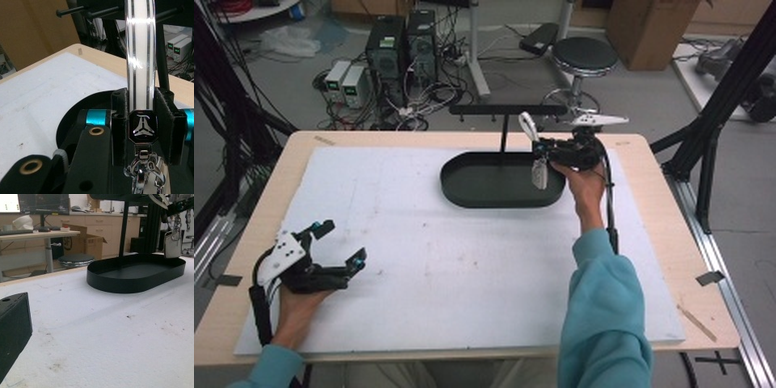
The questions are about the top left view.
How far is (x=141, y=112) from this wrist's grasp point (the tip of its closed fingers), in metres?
0.026

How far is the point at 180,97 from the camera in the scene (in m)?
0.329

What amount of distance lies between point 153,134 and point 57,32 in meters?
2.047

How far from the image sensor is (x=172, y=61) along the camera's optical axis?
1.629 m

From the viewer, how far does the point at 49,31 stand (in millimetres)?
1908

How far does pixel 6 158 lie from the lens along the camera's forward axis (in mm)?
319

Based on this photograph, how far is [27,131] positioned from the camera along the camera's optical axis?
359 mm

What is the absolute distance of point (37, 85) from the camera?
0.495 metres

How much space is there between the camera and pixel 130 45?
81mm

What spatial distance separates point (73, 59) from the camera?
566mm

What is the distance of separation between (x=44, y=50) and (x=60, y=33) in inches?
9.91

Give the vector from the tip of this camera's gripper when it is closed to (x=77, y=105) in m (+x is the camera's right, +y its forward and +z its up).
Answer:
(-0.060, 0.218, -0.009)

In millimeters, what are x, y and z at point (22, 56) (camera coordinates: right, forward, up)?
(-744, 1900, 414)

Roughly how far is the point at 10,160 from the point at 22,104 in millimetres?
157

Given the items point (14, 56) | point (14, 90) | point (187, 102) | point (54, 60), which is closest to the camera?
point (187, 102)

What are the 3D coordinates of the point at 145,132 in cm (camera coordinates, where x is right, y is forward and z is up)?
(2.4, 8.3, -1.7)

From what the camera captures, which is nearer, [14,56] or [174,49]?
[174,49]

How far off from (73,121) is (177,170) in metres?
0.191

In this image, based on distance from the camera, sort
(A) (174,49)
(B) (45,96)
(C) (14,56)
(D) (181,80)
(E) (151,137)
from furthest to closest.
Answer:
(C) (14,56), (A) (174,49), (B) (45,96), (D) (181,80), (E) (151,137)

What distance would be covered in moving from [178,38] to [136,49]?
5.934 feet

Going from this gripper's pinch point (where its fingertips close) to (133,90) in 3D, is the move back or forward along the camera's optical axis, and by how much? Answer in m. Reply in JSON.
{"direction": "back", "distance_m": 0.027}

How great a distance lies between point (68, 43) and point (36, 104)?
175.4cm

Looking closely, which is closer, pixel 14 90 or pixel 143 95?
pixel 143 95

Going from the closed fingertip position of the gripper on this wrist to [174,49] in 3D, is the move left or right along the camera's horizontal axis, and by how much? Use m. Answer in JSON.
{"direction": "right", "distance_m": 0.698}

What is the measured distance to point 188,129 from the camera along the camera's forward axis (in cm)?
7.1

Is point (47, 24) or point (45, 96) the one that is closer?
point (45, 96)

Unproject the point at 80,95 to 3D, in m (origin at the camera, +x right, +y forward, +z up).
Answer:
(-0.035, 0.400, 0.003)
